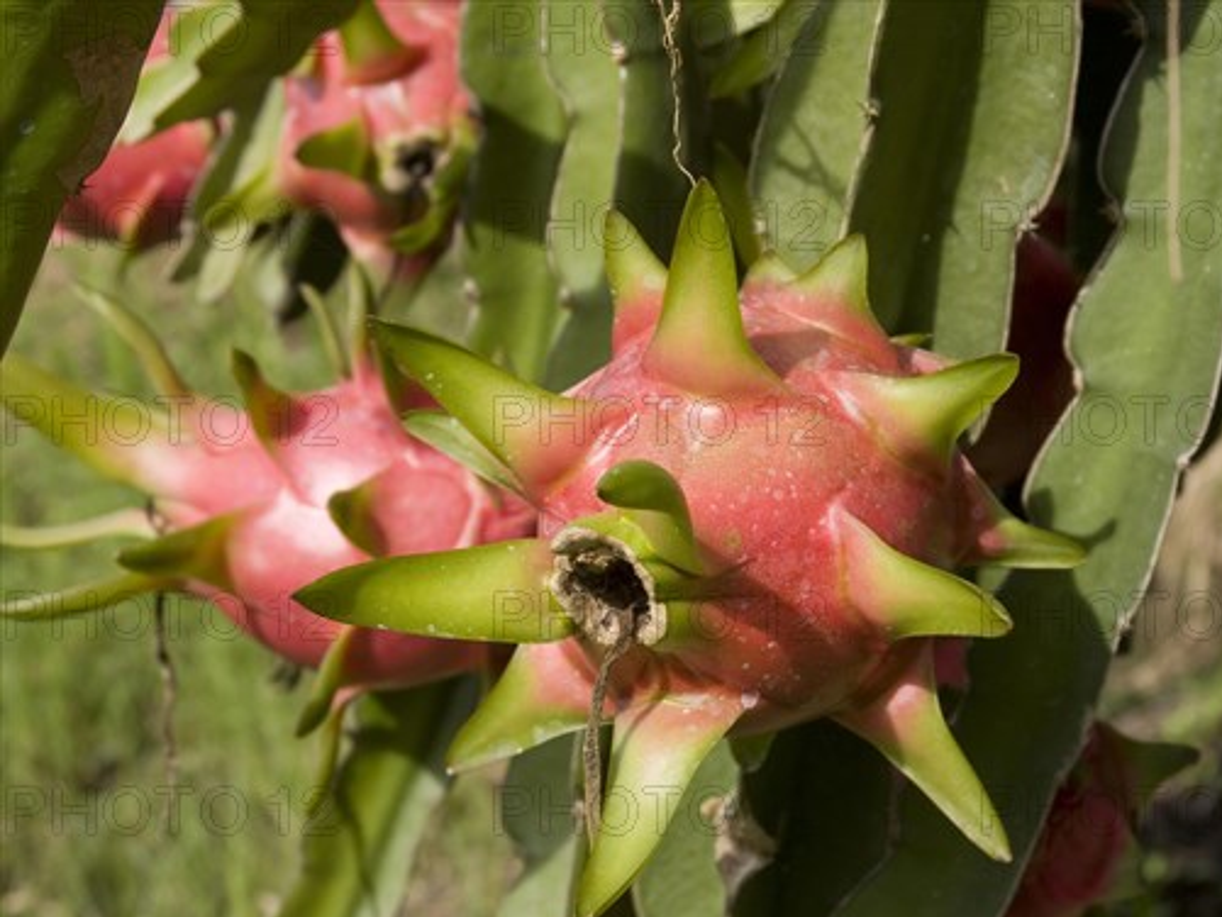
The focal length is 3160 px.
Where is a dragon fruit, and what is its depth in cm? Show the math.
Location: (715, 535)
Endpoints: (313, 608), (971, 469)
Apparent span = √((971 - 313)² + (608 - 469)²) = 673 px
Physical span ≈ 13.0 cm
Depth = focal length × physical span / apparent span = 3160 × 13.0 / 673 = 61.0 cm
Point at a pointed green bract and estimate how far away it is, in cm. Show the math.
Location: (450, 593)
Endpoints: (296, 593), (552, 596)
Apparent span = √((552 - 296)² + (596 - 593)²) = 256 px
Physical span ≈ 4.9 cm
Depth = focal length × physical span / apparent span = 3160 × 4.9 / 256 = 60.5 cm
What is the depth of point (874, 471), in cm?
61.3
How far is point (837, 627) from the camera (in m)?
0.607
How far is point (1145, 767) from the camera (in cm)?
77.9
